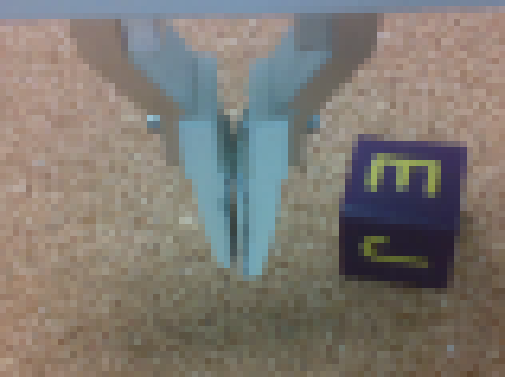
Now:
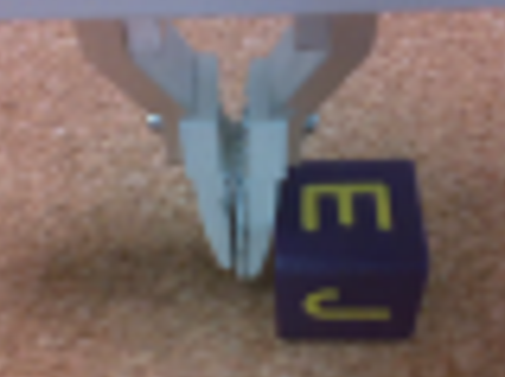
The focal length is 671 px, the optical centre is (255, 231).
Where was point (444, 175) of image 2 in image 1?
out of view
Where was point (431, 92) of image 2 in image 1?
out of view
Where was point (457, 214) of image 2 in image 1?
out of view
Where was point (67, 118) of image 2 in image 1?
[236, 102]
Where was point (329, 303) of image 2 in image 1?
moved
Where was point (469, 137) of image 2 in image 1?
out of view
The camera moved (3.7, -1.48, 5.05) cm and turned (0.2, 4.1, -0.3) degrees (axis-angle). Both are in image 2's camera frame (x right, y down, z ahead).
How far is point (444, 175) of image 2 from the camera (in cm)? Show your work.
Match in image 1: out of view, so can't triangulate
Depth by eye ≈ 21.1 cm
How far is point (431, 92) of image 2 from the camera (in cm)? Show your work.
Match in image 1: out of view, so can't triangulate
Depth by eye ≈ 23.4 cm
